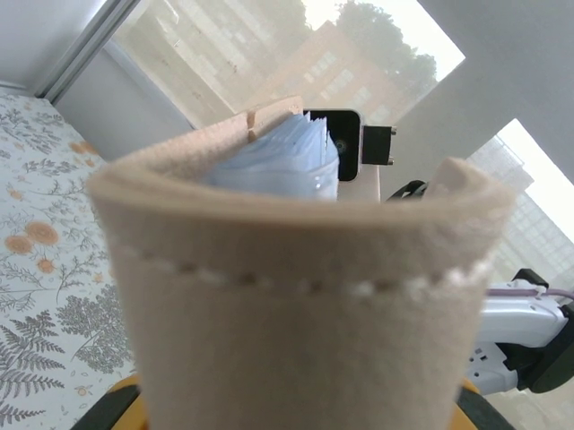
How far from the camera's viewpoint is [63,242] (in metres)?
0.476

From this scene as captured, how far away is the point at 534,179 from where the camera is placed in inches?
27.76

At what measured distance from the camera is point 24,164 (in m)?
0.523

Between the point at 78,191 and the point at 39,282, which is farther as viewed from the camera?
the point at 78,191

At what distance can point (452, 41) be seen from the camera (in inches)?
26.61

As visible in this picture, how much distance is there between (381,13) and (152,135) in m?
0.536

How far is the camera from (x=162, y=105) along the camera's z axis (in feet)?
2.483

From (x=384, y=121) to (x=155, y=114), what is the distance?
48.9 cm

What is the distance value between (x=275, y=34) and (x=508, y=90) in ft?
1.547

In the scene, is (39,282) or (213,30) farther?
(213,30)

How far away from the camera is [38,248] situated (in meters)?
0.437

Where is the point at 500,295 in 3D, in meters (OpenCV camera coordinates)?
(0.237, 0.087, 0.381)

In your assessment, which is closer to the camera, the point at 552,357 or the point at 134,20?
the point at 552,357

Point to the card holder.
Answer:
(305, 305)

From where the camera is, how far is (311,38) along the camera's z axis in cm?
70.5

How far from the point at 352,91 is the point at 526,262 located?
51.4 centimetres

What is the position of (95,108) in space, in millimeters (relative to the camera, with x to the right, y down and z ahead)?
(-411, -233, 767)

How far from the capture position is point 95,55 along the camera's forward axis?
2.420 ft
